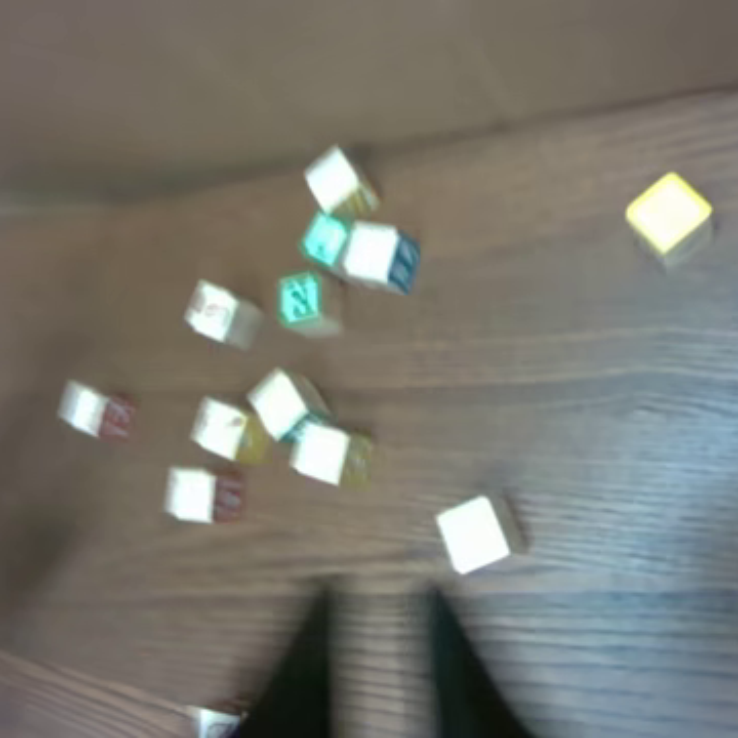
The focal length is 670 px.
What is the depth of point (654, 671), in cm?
30.9
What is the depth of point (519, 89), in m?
0.37
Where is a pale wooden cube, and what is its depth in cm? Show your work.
Position in the image: (224, 316)
Edge pixels: (192, 302), (254, 329)
Size in pixels = √((254 - 192)² + (329 - 302)²) = 68 px
Real size ≈ 4.5 cm
Distance from the camera = focal length · real size / size in pixels = 670 · 4.5 / 68 = 44.3 cm
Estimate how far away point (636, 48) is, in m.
0.33
